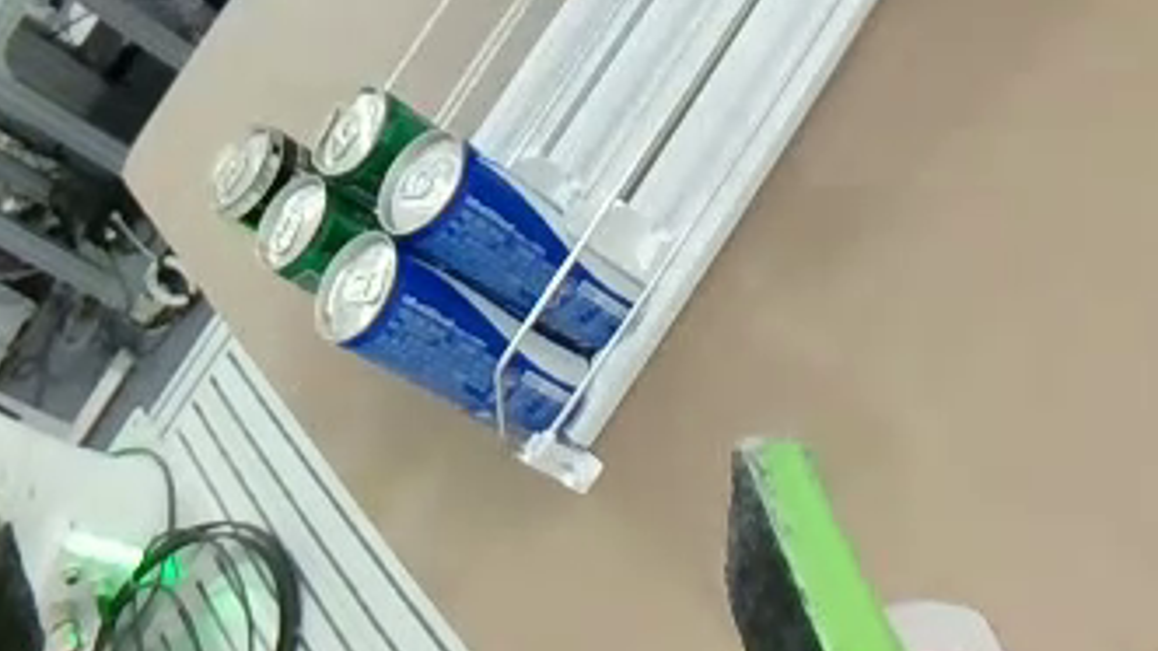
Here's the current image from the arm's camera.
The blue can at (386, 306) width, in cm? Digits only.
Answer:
4.8
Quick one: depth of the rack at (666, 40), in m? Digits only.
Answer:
0.696
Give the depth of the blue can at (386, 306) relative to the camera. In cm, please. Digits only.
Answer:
52.9
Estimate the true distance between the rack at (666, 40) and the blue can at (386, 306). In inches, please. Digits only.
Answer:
10.0
